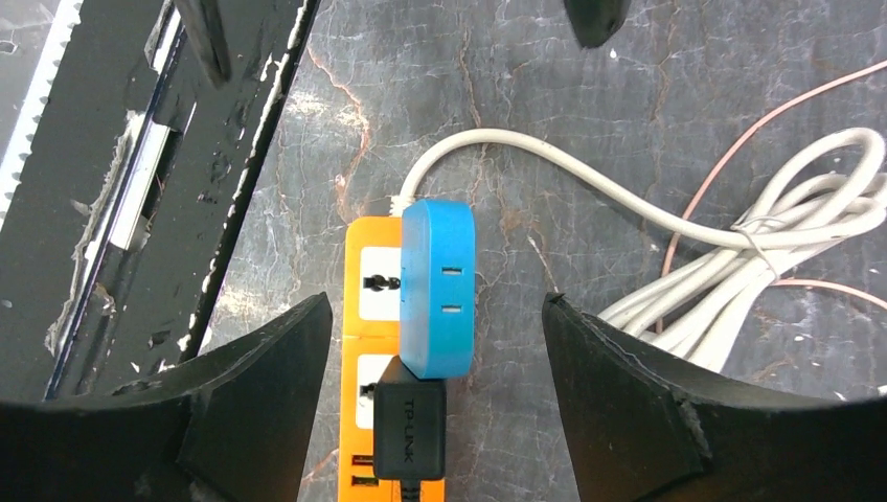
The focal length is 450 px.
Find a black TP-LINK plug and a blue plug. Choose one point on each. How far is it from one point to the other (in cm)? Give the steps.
Black TP-LINK plug: pixel (408, 397), depth ≈ 15.8 cm
Blue plug: pixel (438, 220), depth ≈ 15.6 cm
Offset in the image plane ≈ 6.3 cm
Depth offset = 15.8 − 15.6 = 0.2 cm
Straight-line distance = √(offset in the image plane² + depth offset²) = √(6.3² + 0.2²) = 6.3 cm
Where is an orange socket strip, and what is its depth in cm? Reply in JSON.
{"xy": [370, 324], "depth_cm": 20.6}
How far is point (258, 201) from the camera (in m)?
0.241
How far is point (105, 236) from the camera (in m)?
0.239
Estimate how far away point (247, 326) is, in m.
0.239
